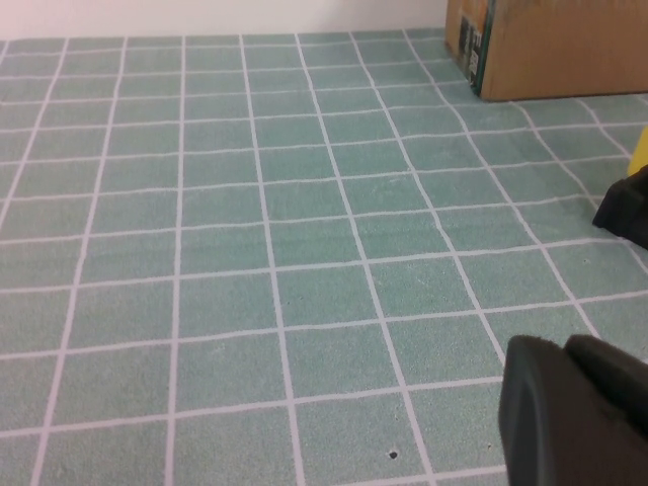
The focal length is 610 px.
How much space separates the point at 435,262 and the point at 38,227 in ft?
0.733

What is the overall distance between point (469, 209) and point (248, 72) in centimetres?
23.3

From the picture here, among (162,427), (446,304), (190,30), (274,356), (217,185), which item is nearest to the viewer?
(162,427)

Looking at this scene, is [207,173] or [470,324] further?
[207,173]

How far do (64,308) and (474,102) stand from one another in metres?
0.327

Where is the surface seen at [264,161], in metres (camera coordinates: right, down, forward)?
(-0.037, -0.063, 0.407)

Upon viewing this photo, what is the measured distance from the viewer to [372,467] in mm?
244

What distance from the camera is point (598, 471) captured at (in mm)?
66

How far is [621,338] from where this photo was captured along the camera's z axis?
0.969 feet

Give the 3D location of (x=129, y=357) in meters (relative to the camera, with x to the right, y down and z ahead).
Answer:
(-0.087, 0.046, 0.282)

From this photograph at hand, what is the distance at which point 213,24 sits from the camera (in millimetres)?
549

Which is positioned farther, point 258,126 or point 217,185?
point 258,126

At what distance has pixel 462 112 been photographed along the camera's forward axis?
1.500ft

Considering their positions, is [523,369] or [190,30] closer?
[523,369]

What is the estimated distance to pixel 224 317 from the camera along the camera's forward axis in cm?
30.2

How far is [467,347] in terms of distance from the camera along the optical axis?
0.290 meters

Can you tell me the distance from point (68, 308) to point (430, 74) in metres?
0.342

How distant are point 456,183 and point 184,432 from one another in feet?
0.754

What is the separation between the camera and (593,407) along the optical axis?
83 mm

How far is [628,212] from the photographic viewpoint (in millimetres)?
342

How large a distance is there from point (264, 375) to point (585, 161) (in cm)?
26.7

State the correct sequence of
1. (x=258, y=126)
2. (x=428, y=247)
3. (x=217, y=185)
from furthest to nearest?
(x=258, y=126)
(x=217, y=185)
(x=428, y=247)

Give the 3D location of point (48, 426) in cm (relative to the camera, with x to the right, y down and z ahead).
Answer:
(-11.2, 7.0, 25.5)
